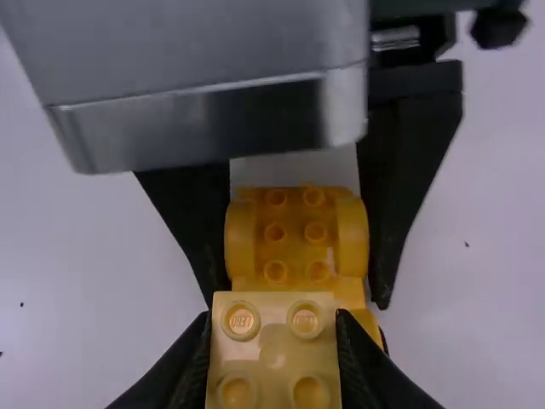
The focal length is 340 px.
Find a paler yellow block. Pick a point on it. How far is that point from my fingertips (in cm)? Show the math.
Where the fingertips would meet: pixel (276, 330), depth ≈ 9.5 cm
Paler yellow block: pixel (273, 344), depth ≈ 8.4 cm
Forward = object depth - fingertip depth = 8.4 - 9.5 = -1.1 cm
Right of the fingertips ≈ -0.1 cm
Down from the fingertips ≈ 0.0 cm
Total distance = √(forward² + right² + down²) = √((-1.1)² + (-0.1)² + 0.0²) = 1.1 cm
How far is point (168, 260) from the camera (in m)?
0.16
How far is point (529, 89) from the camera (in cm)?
19.8
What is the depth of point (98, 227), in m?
0.17
